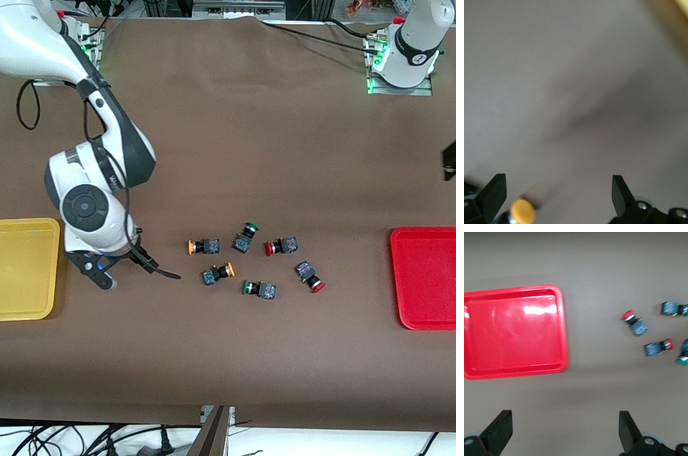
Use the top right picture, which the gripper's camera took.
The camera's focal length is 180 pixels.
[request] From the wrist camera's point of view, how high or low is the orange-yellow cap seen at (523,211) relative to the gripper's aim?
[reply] 9.2 cm down.
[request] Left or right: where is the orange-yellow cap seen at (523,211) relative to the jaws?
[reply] Left.
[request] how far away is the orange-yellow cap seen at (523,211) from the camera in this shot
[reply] Around 25.7 cm.
